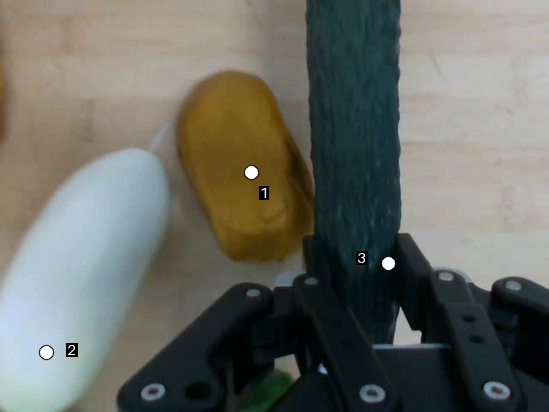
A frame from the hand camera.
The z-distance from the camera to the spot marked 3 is 0.185 m.
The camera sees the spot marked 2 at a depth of 0.220 m.
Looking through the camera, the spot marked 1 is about 0.228 m away.
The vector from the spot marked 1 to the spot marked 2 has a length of 0.115 m.
